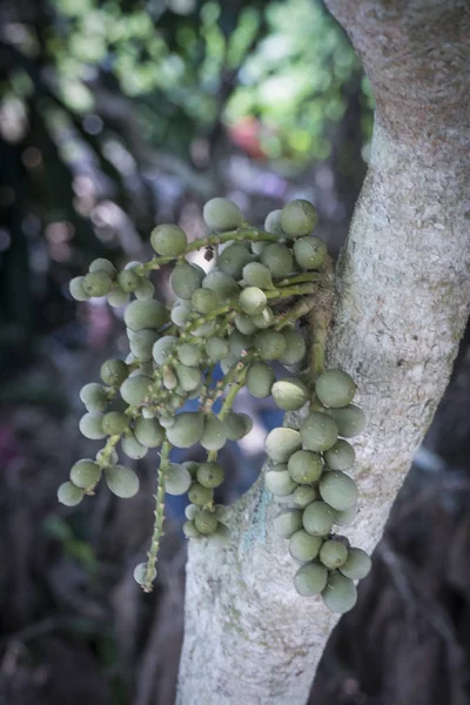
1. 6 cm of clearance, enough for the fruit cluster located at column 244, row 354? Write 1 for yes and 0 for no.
0
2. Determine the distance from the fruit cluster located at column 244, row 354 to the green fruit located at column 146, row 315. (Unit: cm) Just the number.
5.4
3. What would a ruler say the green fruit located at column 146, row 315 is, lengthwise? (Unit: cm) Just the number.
2.2
